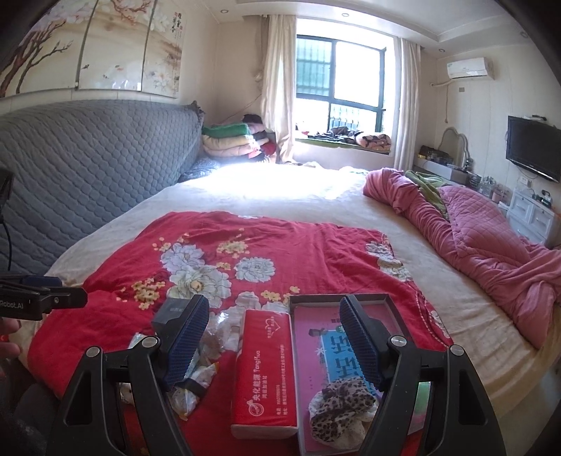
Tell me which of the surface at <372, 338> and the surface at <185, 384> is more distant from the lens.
The surface at <185, 384>.
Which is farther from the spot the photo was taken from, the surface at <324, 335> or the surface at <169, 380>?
The surface at <324, 335>.
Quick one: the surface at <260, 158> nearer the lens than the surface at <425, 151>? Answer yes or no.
Yes.
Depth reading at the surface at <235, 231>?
68.3 centimeters.
